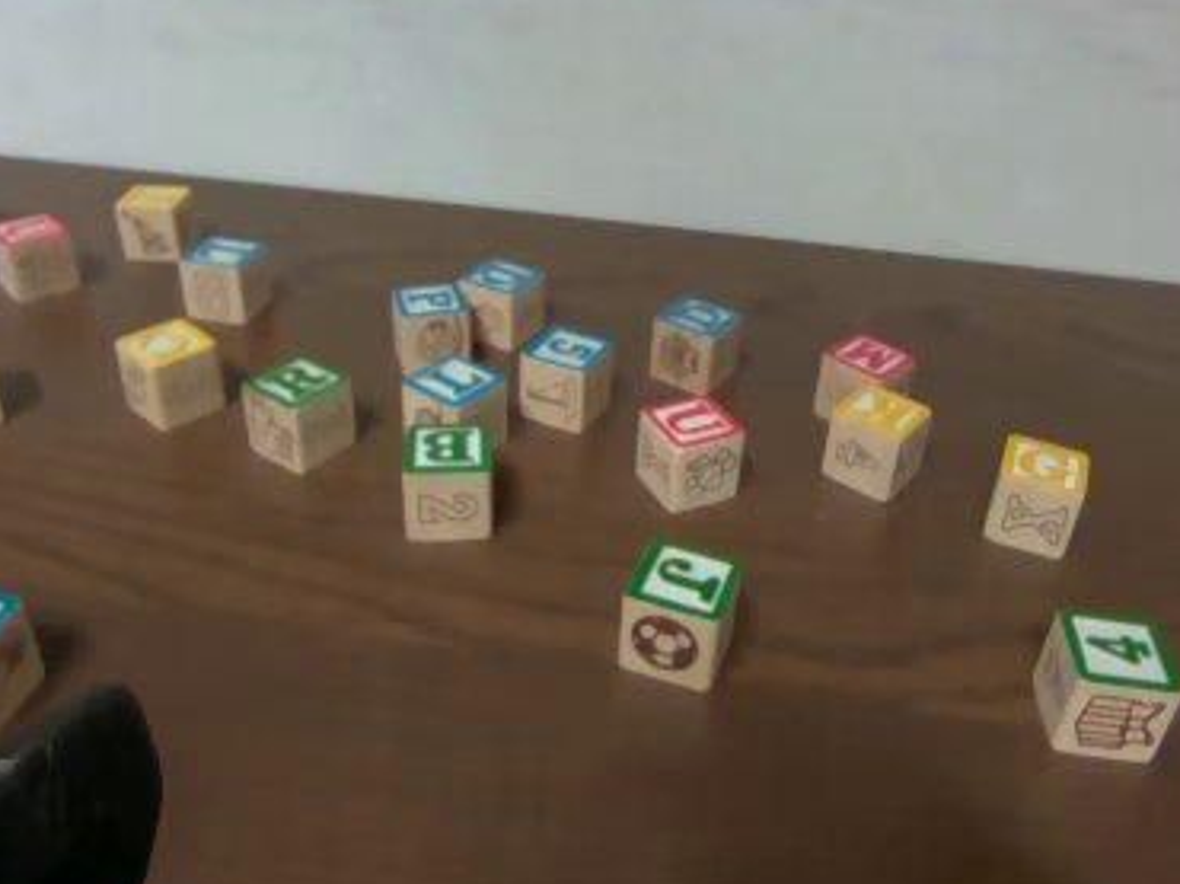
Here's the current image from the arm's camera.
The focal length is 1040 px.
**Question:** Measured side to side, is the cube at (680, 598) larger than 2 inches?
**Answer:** no

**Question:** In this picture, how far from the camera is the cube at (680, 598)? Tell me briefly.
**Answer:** Its depth is about 12.2 inches.

